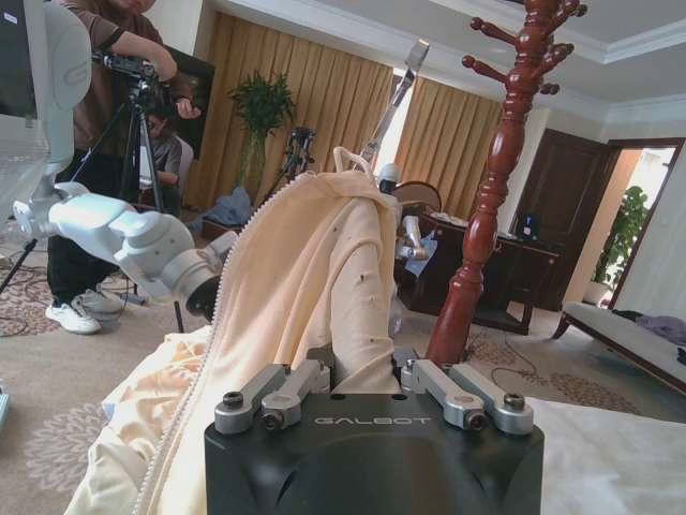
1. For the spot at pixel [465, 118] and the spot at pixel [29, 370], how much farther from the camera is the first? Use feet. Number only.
11.8
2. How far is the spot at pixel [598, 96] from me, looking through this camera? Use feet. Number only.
15.2
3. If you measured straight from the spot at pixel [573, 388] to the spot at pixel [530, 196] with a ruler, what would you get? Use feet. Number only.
8.7
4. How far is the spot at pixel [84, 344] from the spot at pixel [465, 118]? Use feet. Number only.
15.7
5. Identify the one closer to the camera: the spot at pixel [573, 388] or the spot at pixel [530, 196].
spot at pixel [573, 388]
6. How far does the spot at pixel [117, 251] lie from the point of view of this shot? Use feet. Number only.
2.0
